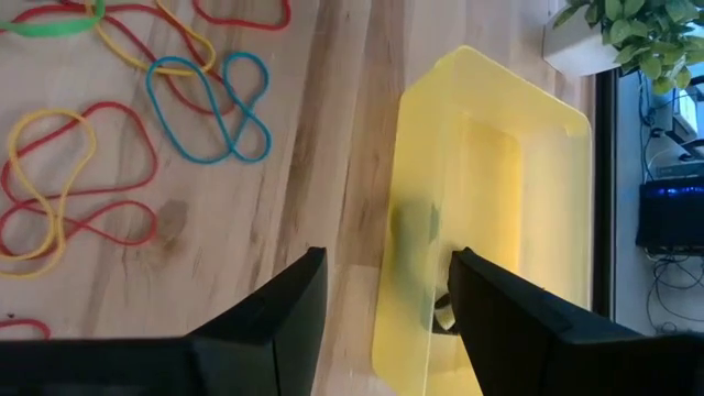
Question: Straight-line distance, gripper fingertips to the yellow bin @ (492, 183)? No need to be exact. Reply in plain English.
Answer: Around 27 centimeters, I'd say.

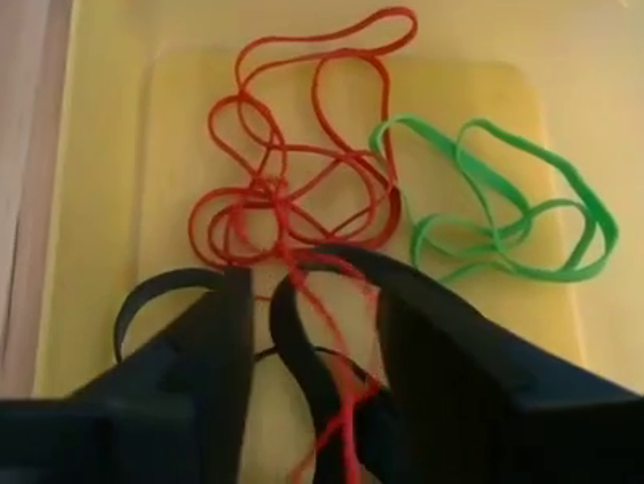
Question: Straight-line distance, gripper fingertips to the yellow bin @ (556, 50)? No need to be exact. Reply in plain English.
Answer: Around 17 centimeters, I'd say.

